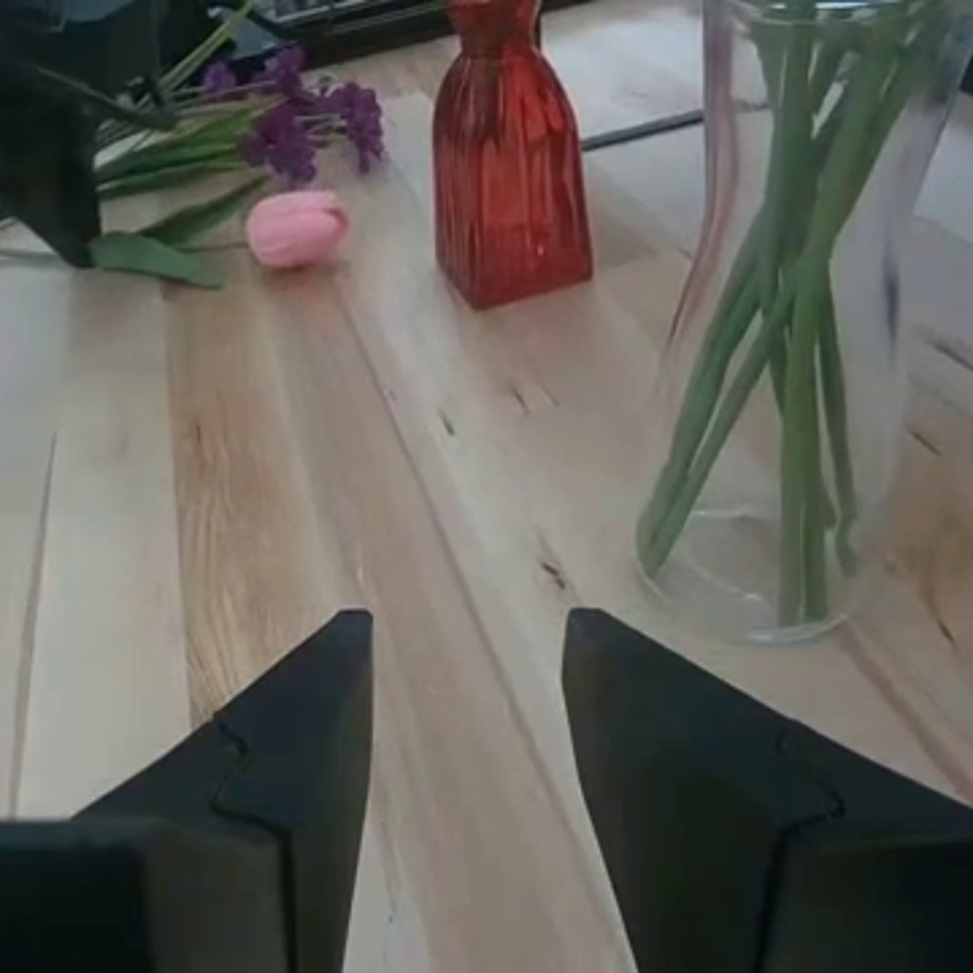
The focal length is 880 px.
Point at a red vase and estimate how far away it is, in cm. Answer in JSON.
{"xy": [506, 150], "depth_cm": 31.9}
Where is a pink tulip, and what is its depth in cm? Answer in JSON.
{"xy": [295, 220], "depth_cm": 38.7}
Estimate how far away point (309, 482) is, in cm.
28.4
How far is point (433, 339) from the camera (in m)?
0.34
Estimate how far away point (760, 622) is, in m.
0.21
